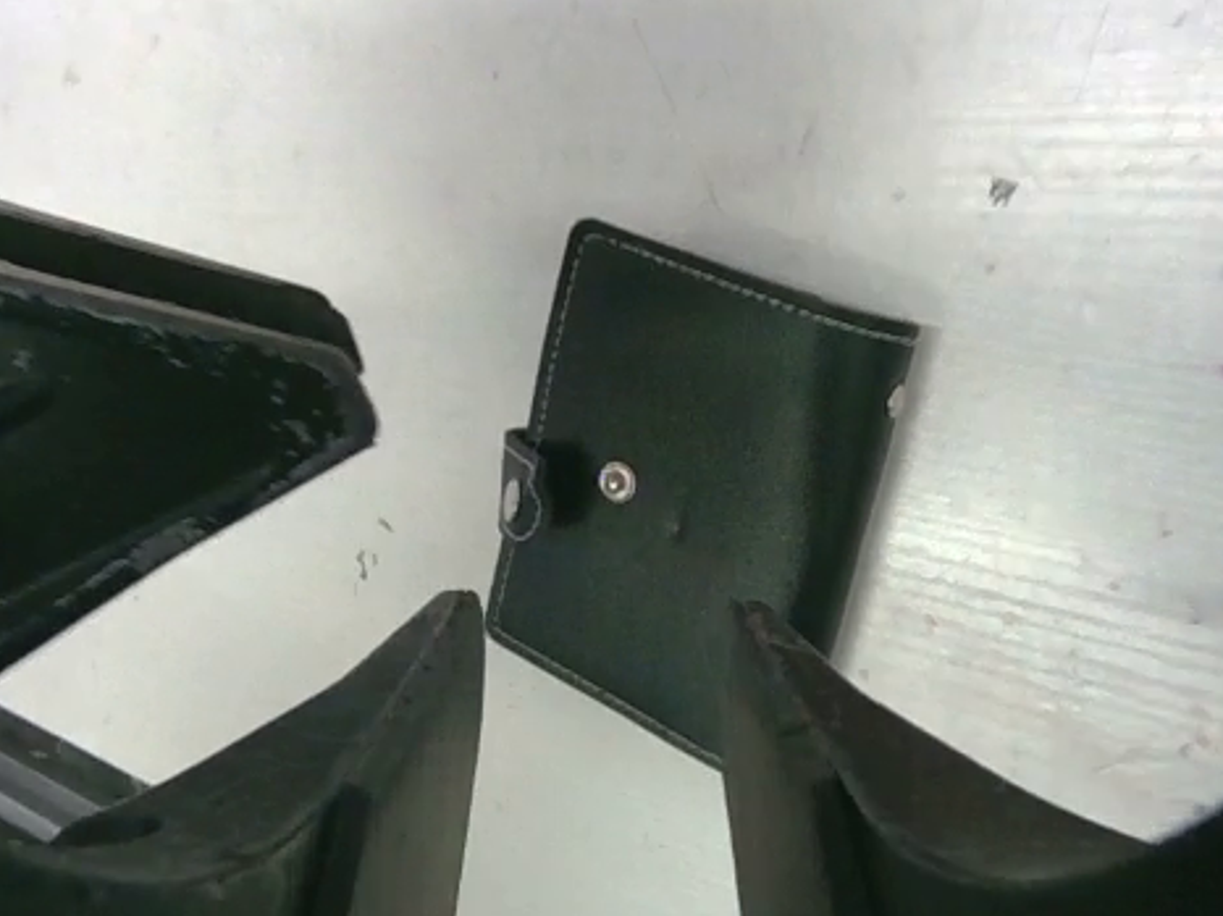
Do you know how wide the stitched black cover is, in mm? Answer in a sentence.
Answer: From the image, the width of the stitched black cover is estimated at 84 millimeters.
Give the depth of the stitched black cover relative to the camera. Measure in mm. Answer in a sentence.
Answer: The stitched black cover has a depth from the camera of 235 millimeters.
